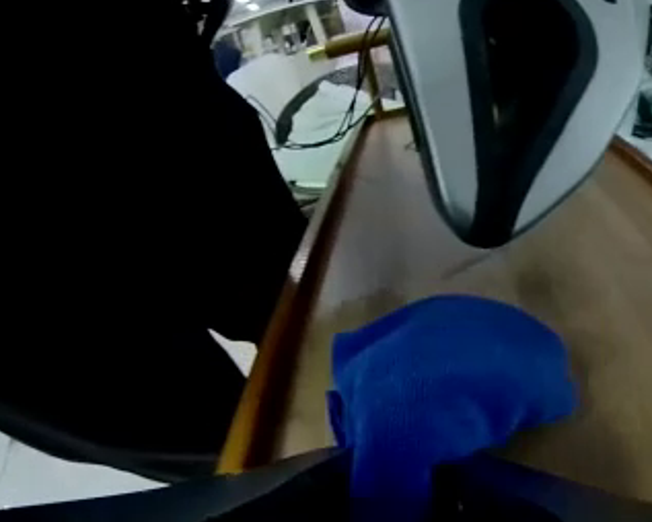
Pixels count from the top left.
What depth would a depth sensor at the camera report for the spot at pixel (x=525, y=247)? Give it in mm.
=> 174 millimetres
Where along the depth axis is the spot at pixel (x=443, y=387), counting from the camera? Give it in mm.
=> 87 millimetres
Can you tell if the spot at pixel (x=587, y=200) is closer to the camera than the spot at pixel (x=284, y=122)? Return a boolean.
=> true
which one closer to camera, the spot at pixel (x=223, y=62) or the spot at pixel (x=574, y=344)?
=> the spot at pixel (x=574, y=344)
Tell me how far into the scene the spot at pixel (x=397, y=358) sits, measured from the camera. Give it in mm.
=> 103 millimetres
